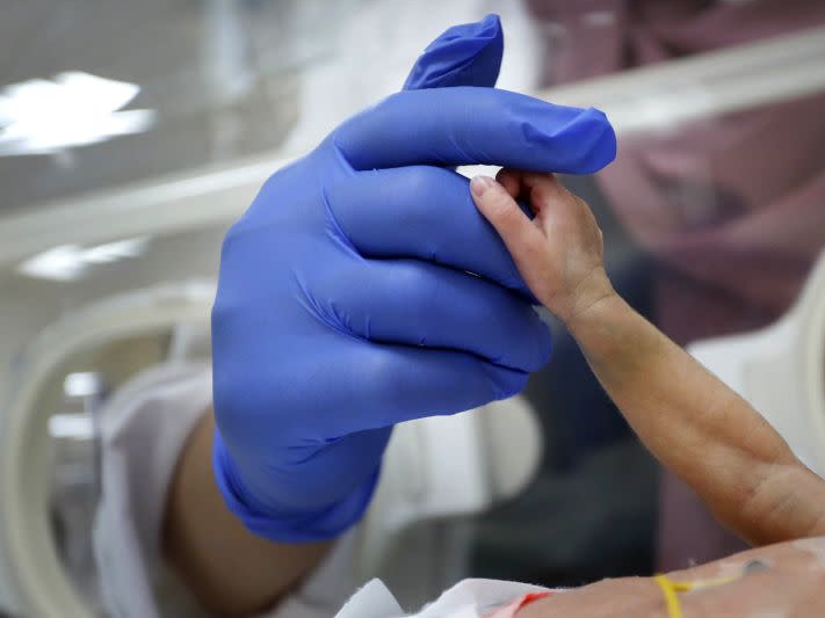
breadth of the blue nitrile glove @ 380,290 (inches)	3.7
camera-to-blue nitrile glove @ 380,290 distance (inches)	13.1
